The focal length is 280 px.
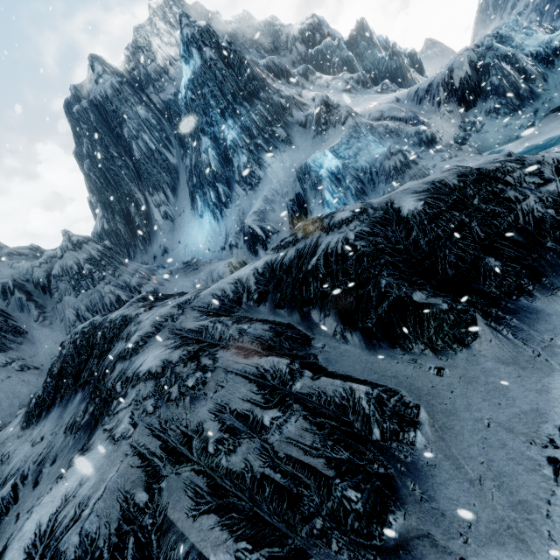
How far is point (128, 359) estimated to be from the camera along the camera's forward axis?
237 inches

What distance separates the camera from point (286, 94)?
22.8m

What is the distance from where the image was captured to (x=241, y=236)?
20031 millimetres

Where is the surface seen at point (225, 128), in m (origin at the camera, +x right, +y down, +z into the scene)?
(-4.25, -11.80, 21.77)

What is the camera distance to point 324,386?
12.4 ft

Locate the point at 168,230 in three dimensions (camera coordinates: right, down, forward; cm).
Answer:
(-1090, -483, 2736)

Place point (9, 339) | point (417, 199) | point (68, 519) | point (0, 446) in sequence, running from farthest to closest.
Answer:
point (9, 339) > point (0, 446) > point (417, 199) > point (68, 519)

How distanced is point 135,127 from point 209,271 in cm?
2072

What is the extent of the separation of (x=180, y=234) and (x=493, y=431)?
85.7 feet

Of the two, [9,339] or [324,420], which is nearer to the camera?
[324,420]

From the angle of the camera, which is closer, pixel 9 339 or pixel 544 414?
pixel 544 414

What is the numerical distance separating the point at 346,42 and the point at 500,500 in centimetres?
4001

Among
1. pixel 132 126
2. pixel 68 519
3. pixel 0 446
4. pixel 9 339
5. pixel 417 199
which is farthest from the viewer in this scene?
pixel 132 126

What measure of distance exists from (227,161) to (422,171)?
49.2 ft

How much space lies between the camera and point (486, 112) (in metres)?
15.4

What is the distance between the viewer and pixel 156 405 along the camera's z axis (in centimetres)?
431

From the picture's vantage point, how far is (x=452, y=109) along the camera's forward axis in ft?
53.8

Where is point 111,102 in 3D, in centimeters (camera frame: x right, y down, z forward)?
(-1718, -1807, 2856)

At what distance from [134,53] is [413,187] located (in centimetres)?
4078

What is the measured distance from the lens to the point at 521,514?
235cm

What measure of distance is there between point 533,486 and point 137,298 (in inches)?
476

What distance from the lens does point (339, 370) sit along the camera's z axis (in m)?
4.14

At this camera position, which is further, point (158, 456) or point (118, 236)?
point (118, 236)
